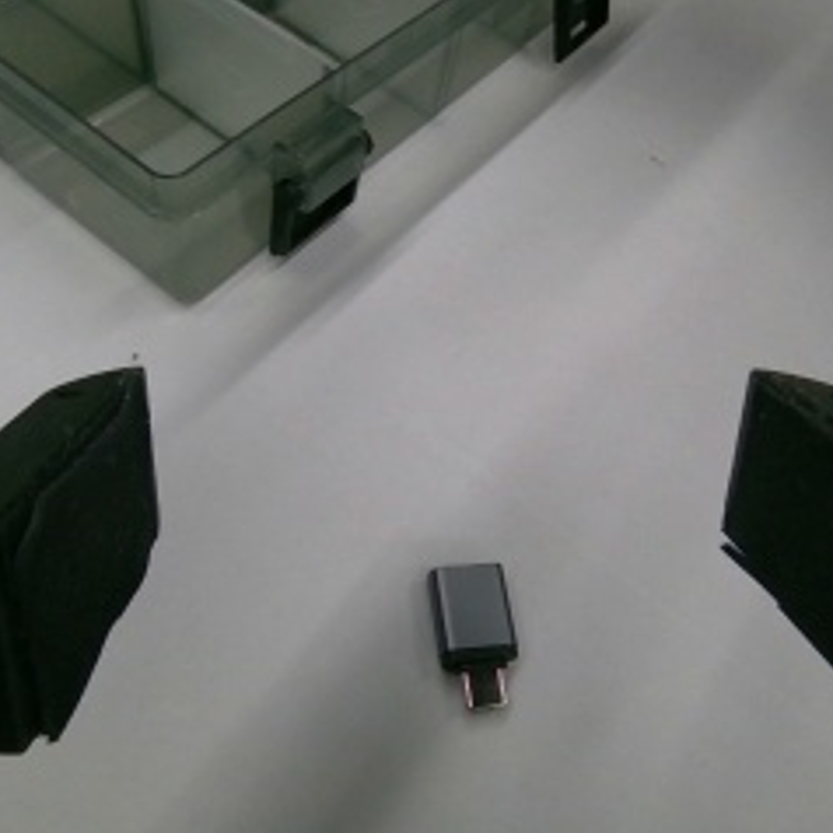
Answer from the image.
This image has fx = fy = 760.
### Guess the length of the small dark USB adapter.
27mm

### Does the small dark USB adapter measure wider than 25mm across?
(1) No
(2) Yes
1

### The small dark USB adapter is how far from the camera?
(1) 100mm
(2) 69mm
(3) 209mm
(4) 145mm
4

